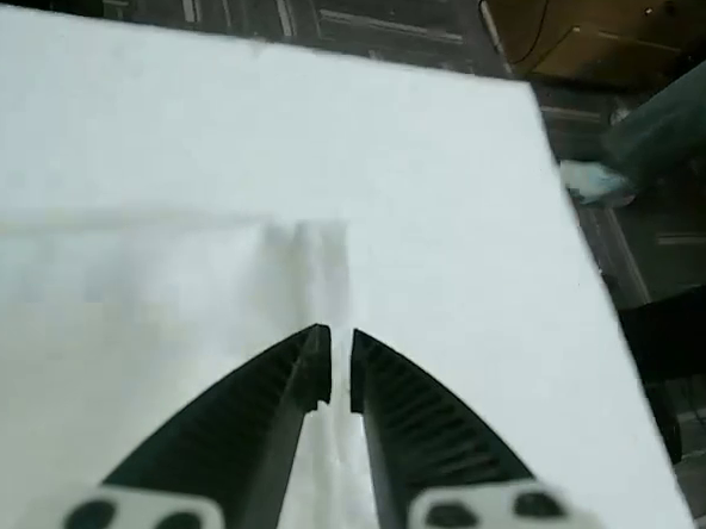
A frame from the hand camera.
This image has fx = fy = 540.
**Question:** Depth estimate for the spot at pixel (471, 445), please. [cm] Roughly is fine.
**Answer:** 9 centimetres.

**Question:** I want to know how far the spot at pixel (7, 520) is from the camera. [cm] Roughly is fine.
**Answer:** 20 centimetres.

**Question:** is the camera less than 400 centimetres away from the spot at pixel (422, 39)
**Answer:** Yep.

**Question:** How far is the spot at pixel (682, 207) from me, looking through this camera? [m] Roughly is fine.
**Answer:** 1.69 metres.

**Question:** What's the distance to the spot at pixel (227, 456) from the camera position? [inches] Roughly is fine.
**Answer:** 4 inches.

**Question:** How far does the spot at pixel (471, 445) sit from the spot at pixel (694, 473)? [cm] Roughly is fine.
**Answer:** 151 centimetres.

